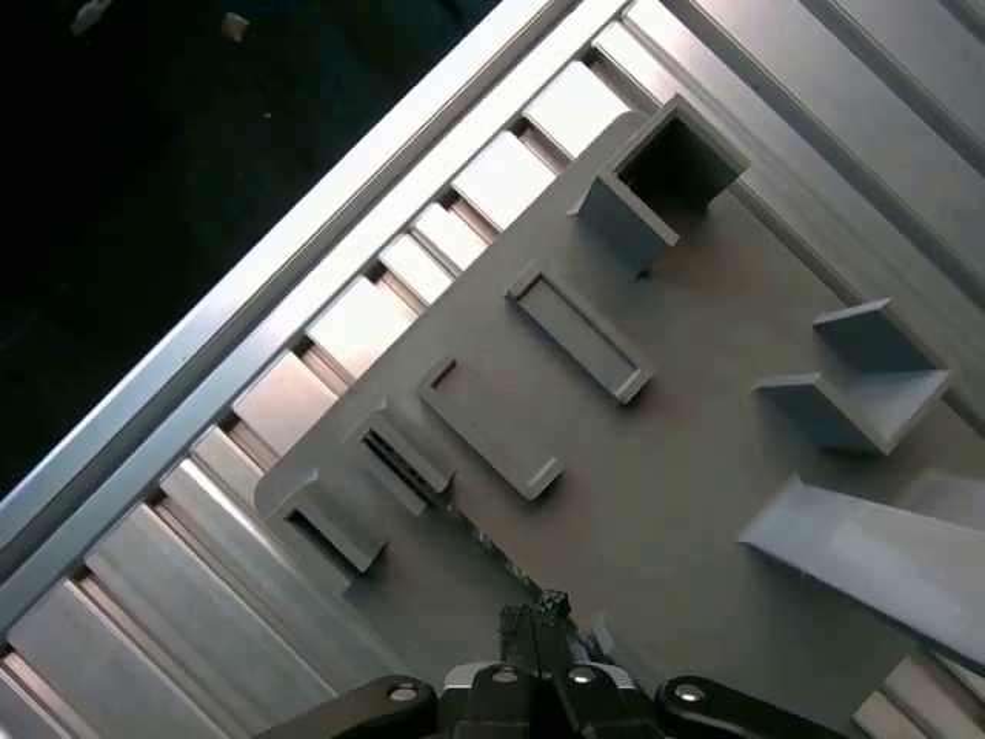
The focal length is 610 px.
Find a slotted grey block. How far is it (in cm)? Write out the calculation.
Location: (562, 311)
Edge pixels: (522, 275), (643, 387)
Size in the image = sqrt((643 - 522)^2 + (387 - 275)^2) = 165 px
Real size ≈ 5.8 cm
Distance = focal length * real size / size in the image = 610 * 5.8 / 165 = 21.4 cm
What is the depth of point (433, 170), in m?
0.232
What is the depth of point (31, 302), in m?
1.025
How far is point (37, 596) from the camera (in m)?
0.224
